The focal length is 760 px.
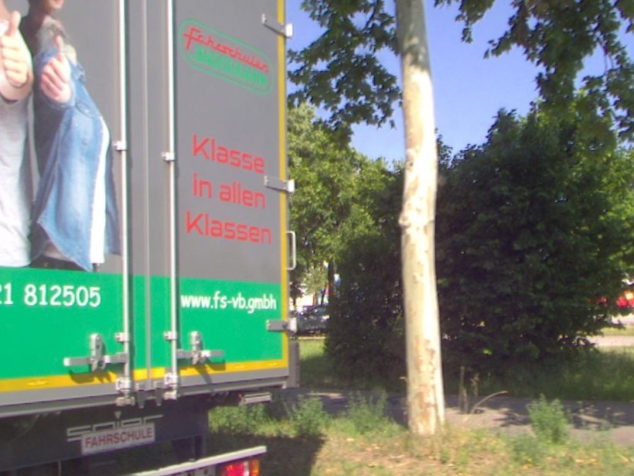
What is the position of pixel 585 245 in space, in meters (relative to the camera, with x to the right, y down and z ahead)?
(4.67, 0.13, 13.03)

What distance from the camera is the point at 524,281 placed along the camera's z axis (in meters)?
12.9

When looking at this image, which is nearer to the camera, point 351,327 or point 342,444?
point 342,444

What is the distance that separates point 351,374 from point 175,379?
38.1 feet

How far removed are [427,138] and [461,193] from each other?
21.0ft

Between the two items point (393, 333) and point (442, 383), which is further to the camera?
point (393, 333)

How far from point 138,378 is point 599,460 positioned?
5164 mm

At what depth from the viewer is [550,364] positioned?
43.7ft

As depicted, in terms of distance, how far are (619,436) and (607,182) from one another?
6.40 meters

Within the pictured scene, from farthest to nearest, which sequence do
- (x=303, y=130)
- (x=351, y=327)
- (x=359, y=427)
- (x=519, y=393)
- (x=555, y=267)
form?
(x=351, y=327)
(x=555, y=267)
(x=519, y=393)
(x=359, y=427)
(x=303, y=130)

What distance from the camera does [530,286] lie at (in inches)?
515

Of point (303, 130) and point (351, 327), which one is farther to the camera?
point (351, 327)

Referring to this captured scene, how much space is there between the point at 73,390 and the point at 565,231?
11635 millimetres

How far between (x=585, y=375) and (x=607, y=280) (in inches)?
98.9

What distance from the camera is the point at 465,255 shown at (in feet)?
42.2

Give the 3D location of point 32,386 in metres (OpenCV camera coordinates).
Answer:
(-1.20, 0.61, 3.23)

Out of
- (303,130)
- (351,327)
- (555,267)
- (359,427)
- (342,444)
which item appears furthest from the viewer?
(351,327)

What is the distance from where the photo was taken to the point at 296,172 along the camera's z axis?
15.4 ft

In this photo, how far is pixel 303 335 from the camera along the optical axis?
4.91m

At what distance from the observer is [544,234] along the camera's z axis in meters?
12.9

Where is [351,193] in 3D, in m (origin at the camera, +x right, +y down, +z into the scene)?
(1.13, -1.38, 24.89)

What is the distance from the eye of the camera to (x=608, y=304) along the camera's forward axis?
15.4 meters

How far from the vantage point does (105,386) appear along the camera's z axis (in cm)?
354
